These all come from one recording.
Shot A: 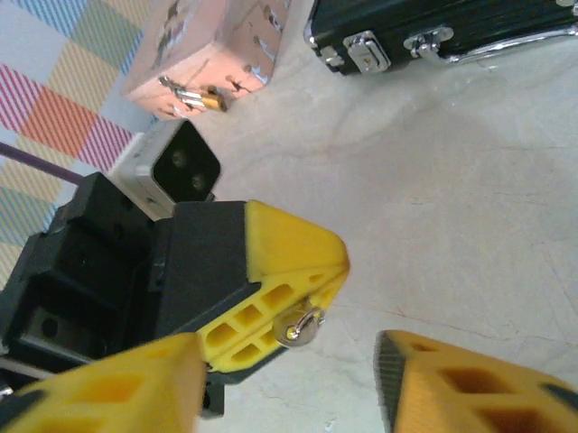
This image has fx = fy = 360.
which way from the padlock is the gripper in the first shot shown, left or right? Right
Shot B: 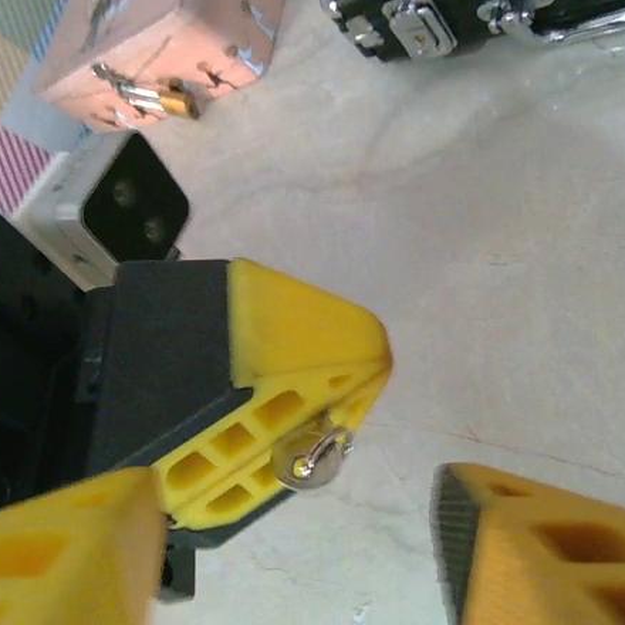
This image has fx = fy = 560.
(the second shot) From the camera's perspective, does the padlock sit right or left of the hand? Left
